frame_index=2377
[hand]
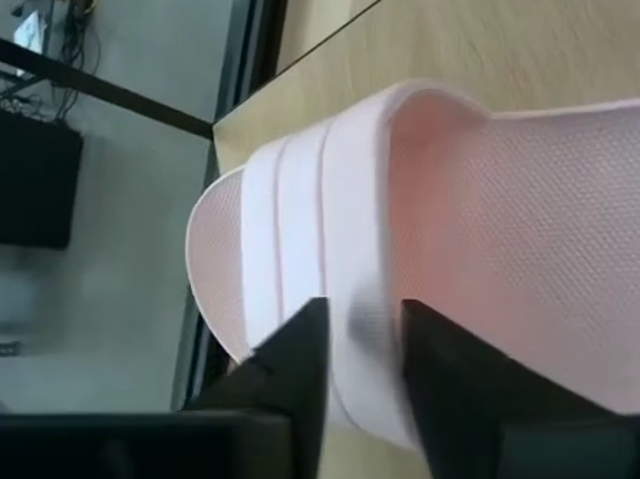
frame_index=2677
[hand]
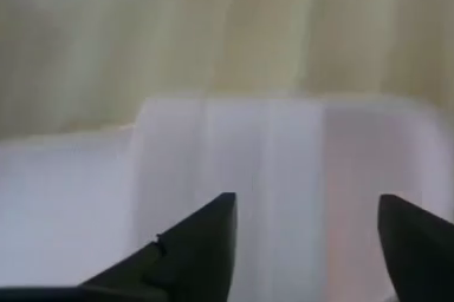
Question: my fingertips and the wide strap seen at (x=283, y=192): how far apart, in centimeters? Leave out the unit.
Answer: 3.4

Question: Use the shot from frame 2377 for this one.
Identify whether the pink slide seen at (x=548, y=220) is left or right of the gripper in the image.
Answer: right

